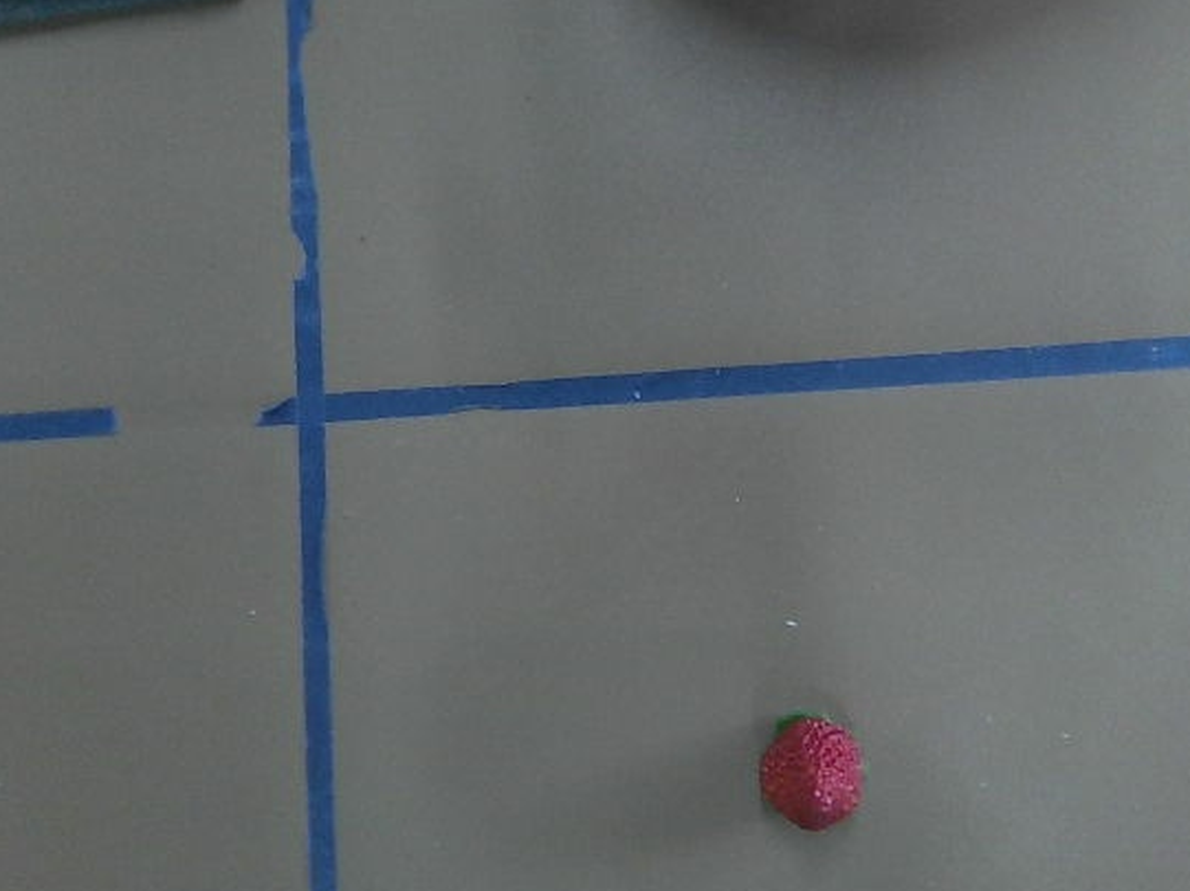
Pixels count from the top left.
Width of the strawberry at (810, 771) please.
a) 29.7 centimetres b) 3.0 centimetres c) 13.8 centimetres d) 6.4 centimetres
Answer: b
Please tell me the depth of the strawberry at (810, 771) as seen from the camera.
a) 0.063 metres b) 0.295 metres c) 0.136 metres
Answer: b
